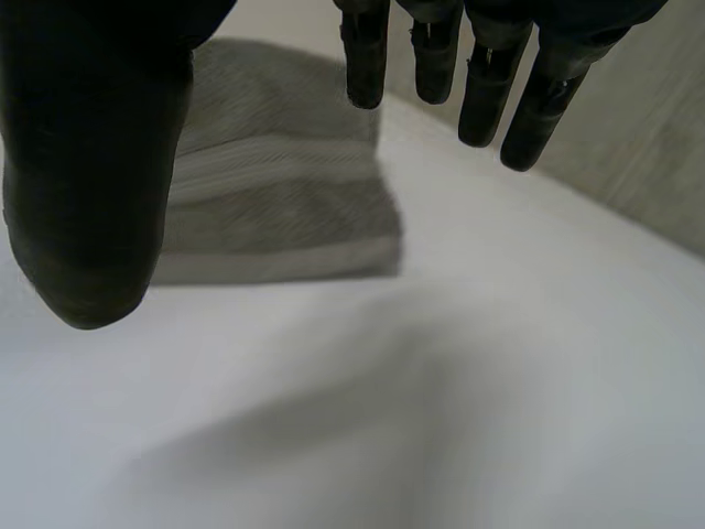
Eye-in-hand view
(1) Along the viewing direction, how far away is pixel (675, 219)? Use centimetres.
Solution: I'd say 54.1 centimetres.
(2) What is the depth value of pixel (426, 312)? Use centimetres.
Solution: Depth: 35.9 centimetres.
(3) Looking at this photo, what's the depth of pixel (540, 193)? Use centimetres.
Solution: Roughly 57.7 centimetres from the viewpoint.
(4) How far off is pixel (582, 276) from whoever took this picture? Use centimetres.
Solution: 43.7 centimetres, roughly.
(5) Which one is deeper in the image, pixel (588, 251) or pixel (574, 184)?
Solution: It's pixel (574, 184).
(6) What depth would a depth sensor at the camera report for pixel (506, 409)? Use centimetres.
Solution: Approximately 30.4 centimetres.
